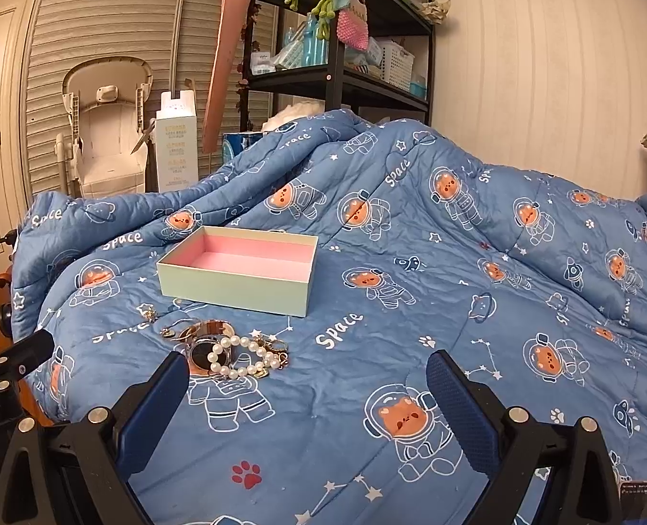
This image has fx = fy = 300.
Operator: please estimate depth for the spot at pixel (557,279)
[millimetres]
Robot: Approximately 450 mm
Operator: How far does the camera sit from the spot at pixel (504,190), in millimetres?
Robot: Approximately 532 mm
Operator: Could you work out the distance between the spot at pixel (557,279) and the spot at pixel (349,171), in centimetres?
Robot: Approximately 47.4 cm
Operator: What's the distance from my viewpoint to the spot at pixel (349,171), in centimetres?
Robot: Approximately 54.2 cm
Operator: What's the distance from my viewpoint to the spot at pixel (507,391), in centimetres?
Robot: Approximately 25.2 cm
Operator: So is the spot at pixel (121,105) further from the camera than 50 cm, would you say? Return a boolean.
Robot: True
